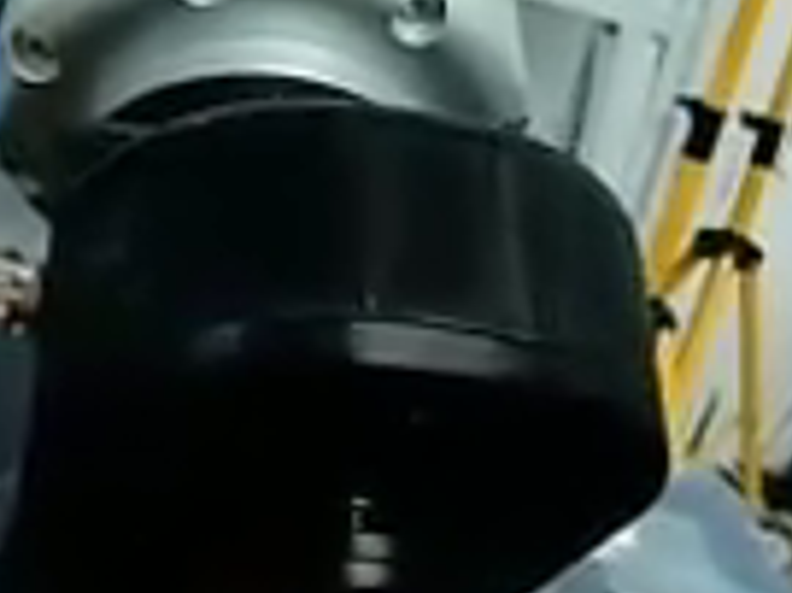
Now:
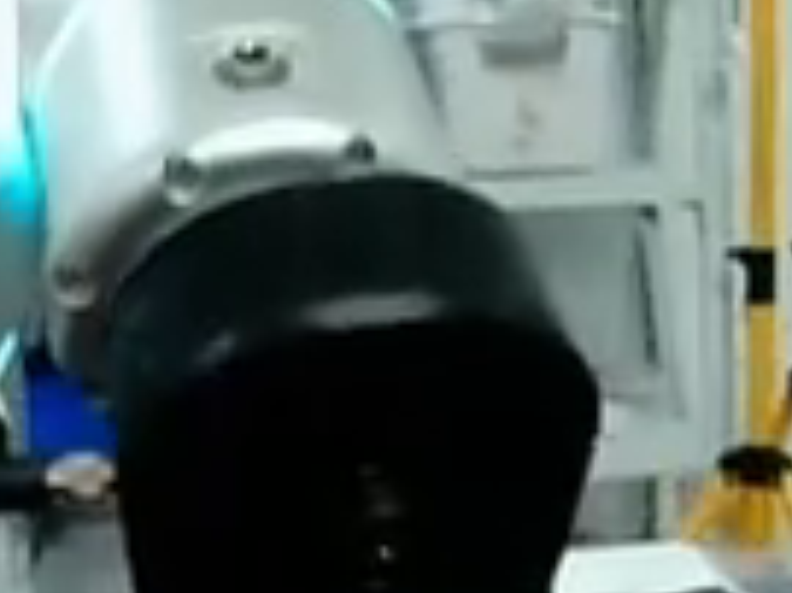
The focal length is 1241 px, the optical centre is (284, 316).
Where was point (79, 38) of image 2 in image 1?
out of view
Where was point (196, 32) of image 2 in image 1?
out of view
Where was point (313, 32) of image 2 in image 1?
out of view
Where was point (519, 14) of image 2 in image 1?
out of view
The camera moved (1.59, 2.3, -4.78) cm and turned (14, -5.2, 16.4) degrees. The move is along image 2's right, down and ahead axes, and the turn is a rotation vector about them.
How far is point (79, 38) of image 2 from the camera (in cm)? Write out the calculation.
In image 1: out of view, so can't triangulate
Depth by eye ~ 29.0 cm
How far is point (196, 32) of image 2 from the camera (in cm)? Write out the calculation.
In image 1: out of view, so can't triangulate
Depth by eye ~ 26.3 cm
